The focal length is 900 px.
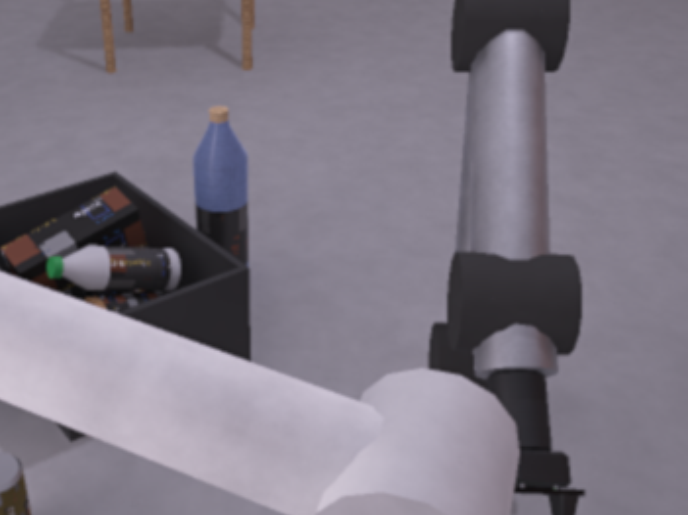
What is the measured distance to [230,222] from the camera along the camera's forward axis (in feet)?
4.77

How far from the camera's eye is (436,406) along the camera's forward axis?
1.858 ft

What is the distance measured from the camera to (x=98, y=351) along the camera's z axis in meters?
0.56

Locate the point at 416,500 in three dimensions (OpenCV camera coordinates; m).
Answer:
(0.038, 0.130, 0.497)

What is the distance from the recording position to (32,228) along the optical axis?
144.5cm

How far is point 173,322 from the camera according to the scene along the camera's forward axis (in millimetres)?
1213

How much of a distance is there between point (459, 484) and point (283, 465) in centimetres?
10.1

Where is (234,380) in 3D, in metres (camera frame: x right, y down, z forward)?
(-0.068, 0.077, 0.558)

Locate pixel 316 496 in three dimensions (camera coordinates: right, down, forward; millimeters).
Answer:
(-17, 142, 541)

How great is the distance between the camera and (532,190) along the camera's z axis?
93.3cm

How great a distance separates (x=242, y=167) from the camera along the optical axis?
142.3cm

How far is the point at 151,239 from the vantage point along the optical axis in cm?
146.7

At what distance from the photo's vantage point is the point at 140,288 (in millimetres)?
1291
